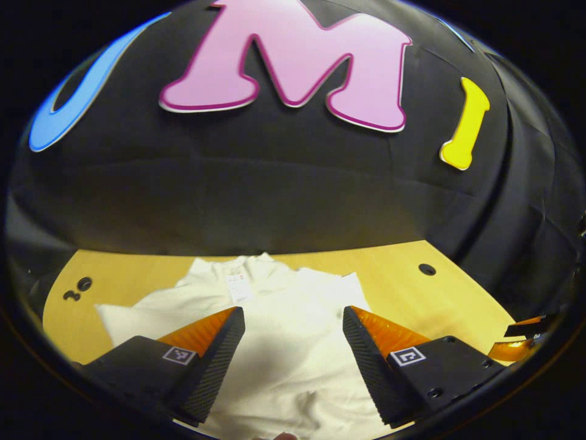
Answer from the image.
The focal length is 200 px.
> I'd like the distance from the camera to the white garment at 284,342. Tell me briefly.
Somewhere near 24.6 cm.
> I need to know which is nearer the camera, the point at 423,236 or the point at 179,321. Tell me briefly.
Looks like the point at 179,321.
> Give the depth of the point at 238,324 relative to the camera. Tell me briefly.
12.1 cm, roughly.
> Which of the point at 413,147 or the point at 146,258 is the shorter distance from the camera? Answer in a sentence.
I'd say the point at 413,147.
